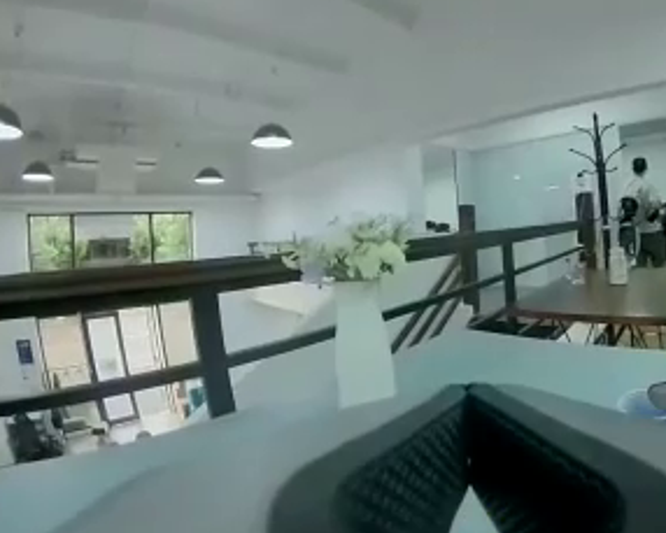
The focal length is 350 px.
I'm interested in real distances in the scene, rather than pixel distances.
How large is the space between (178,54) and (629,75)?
545.6 centimetres

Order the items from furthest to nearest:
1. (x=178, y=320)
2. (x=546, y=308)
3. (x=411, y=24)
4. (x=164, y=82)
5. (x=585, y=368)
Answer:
1. (x=178, y=320)
2. (x=164, y=82)
3. (x=411, y=24)
4. (x=546, y=308)
5. (x=585, y=368)

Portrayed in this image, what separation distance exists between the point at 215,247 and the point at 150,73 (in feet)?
9.66

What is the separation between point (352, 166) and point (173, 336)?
16.998ft

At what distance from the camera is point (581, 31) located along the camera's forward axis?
2.26 metres

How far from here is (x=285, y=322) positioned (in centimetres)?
703.4

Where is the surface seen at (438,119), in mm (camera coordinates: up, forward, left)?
(1779, 3880, -1203)

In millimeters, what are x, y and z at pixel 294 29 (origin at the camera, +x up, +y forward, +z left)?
(3011, 4131, 681)

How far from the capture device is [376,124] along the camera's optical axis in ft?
15.70

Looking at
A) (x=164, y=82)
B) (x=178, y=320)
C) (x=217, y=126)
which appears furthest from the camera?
(x=178, y=320)

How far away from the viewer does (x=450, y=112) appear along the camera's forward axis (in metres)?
3.72

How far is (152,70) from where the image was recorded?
189.49 inches

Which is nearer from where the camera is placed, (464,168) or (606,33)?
(606,33)

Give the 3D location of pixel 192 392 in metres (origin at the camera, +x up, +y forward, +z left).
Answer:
(-2.424, 7.089, 2.800)

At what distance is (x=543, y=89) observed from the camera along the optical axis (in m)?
2.71

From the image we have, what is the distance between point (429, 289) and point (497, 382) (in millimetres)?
2981

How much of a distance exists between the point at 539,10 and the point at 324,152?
13.117ft

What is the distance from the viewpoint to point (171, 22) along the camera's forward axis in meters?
3.73

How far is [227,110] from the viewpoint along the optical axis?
590.1cm

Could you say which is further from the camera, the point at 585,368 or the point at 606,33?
the point at 606,33

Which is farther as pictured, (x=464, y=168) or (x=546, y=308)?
(x=464, y=168)

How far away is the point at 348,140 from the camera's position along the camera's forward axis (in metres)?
5.33

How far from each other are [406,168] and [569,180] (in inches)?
90.55
